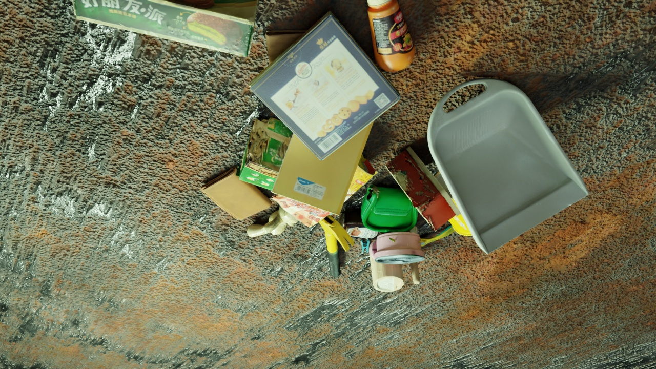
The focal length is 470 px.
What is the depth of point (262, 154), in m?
0.875
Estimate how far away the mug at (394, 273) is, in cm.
122.4
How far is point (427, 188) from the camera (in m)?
0.899
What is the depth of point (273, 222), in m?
1.082
